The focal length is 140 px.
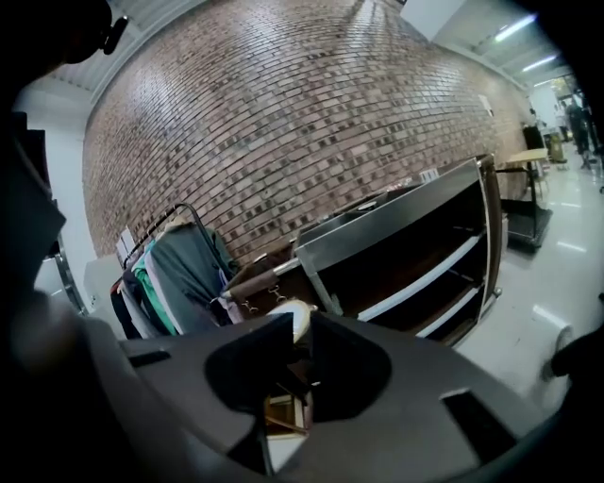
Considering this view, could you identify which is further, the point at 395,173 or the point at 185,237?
the point at 395,173

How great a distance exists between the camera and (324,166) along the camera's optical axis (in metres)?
0.774

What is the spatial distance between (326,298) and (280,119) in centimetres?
97.9

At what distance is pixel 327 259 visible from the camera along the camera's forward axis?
34.5 cm

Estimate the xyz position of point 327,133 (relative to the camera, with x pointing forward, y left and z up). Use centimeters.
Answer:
(73.3, -15.1, 63.5)

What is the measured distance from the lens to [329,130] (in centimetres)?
72.9

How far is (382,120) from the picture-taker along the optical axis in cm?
70.1

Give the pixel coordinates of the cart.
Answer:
(406, 246)

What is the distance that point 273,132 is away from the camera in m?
0.733

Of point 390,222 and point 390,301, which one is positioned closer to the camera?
point 390,222

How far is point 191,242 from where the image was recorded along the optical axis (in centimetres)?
62.6

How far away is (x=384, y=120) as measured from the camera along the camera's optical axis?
0.700 m

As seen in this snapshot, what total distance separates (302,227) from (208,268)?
567 millimetres

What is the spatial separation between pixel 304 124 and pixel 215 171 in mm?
623

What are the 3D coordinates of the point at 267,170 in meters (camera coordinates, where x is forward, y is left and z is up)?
(0.781, 0.202, 0.408)

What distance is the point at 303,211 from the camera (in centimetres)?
82.8

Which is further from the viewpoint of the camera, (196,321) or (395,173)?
(395,173)

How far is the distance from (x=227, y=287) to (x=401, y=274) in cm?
64.6
